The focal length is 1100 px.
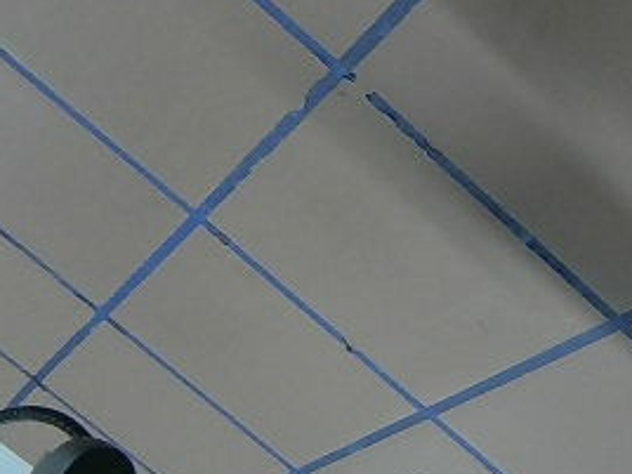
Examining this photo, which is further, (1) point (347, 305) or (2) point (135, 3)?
(1) point (347, 305)

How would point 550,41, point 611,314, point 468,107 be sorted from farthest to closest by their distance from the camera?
point 611,314 > point 468,107 > point 550,41

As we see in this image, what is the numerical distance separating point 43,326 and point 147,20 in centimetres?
51.0

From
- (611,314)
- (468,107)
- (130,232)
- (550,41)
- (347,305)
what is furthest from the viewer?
(130,232)

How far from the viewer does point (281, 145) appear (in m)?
0.74

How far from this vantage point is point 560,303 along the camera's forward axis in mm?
704

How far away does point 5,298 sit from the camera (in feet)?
3.76

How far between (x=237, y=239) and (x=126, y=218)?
0.11m

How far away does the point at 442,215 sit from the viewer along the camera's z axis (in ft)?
2.31

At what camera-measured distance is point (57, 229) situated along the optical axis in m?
0.99

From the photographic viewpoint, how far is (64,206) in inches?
37.42

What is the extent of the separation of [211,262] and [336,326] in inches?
4.43

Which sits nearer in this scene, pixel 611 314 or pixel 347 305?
pixel 611 314

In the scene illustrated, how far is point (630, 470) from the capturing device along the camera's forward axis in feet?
2.62

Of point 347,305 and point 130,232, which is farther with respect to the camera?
point 130,232

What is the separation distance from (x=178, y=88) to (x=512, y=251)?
251mm

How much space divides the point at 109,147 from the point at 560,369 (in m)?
0.37

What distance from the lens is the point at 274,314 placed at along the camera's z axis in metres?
0.90

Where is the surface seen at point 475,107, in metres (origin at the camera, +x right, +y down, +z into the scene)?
(0.090, -0.074, 0.620)

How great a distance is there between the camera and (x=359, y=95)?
666 mm

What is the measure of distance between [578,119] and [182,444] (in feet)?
2.34

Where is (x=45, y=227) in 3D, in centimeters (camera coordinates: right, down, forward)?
(-22.9, -1.0, 99.5)

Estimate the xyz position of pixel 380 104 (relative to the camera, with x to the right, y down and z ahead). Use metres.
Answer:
(0.039, -0.080, 0.661)
